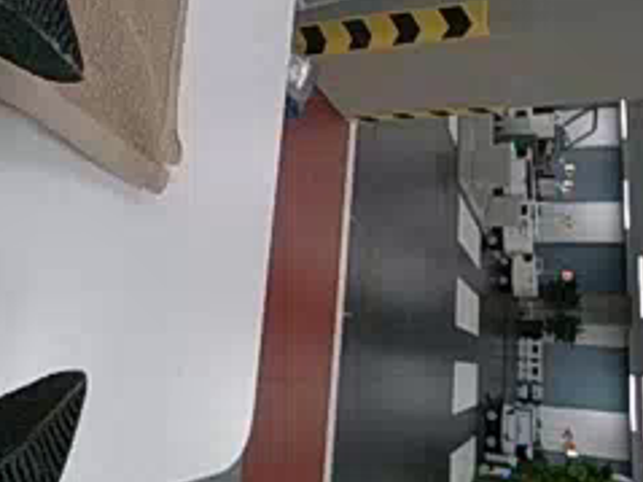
Give an estimate of the distance between the point at (178, 389) and the point at (221, 389). (Unit: metres)
Answer:
0.05
From the camera, how far is the point at (595, 251) (metres)?
Answer:
13.64
Verify: the point at (359, 130) has smaller depth from the camera than the point at (221, 389). Reply YES or NO.
Answer:
NO
